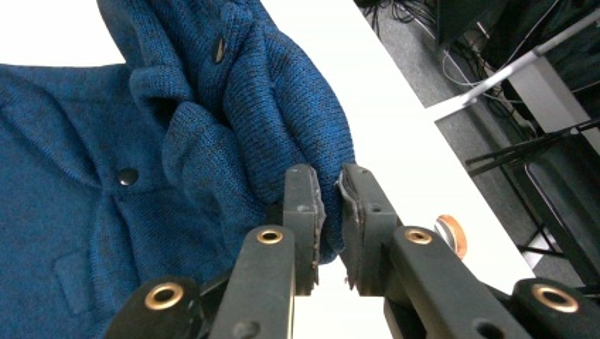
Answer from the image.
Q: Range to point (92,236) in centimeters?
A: 18.3 cm.
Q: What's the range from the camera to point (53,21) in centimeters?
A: 23.1 cm.
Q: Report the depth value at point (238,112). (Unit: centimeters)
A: 9.6 cm.
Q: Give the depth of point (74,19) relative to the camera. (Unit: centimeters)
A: 23.8 cm.
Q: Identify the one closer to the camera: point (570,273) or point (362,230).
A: Point (362,230).
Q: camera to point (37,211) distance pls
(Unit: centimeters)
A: 17.7 cm.
